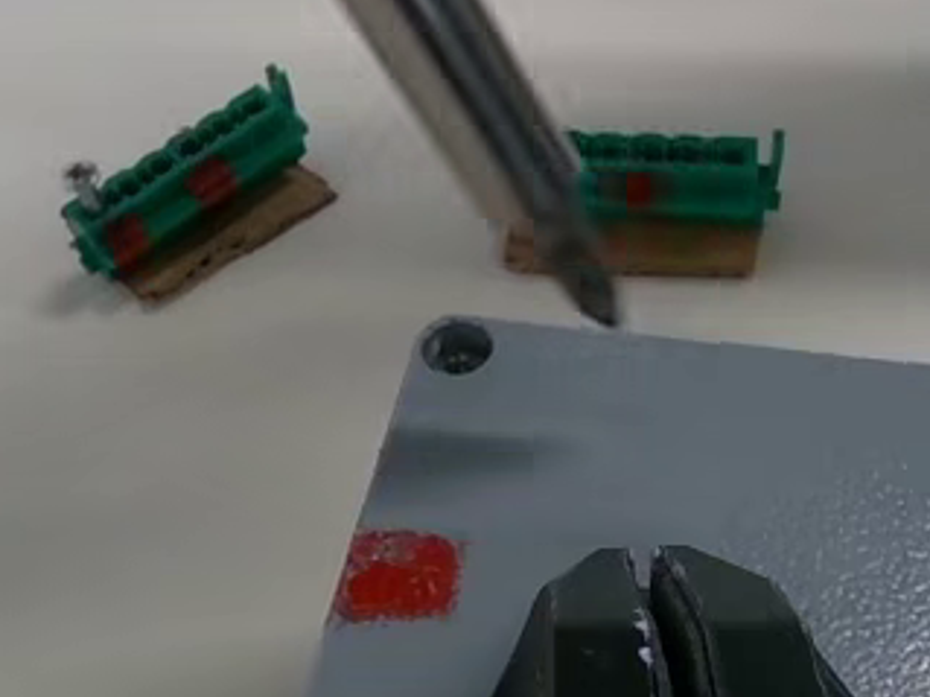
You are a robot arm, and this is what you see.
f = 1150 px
distance from camera to the small red label at (x=400, y=573) = 105 millimetres.
the small red label at (x=400, y=573)_width = 11 millimetres.
